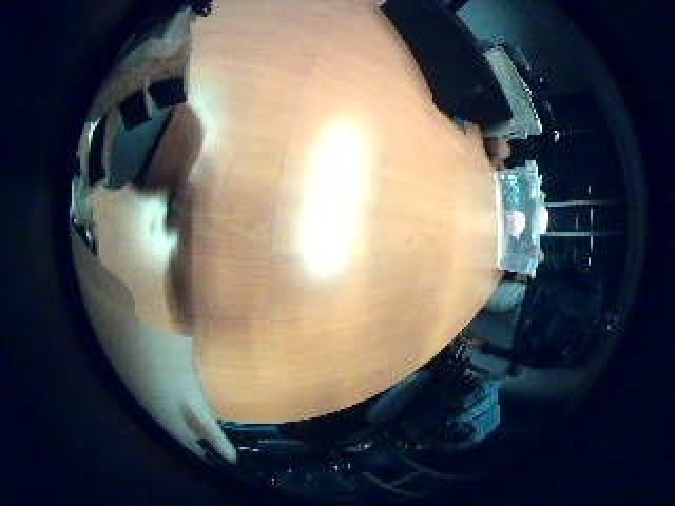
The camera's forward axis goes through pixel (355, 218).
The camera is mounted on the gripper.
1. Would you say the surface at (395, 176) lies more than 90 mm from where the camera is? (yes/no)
yes
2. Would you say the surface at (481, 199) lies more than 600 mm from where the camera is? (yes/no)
no
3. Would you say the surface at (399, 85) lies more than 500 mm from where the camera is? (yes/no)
no
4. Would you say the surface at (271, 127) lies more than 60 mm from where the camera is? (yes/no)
yes
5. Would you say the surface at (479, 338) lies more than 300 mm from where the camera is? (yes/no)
yes
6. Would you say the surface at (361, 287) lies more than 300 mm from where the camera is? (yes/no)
no
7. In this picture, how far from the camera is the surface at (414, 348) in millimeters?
about 225 mm
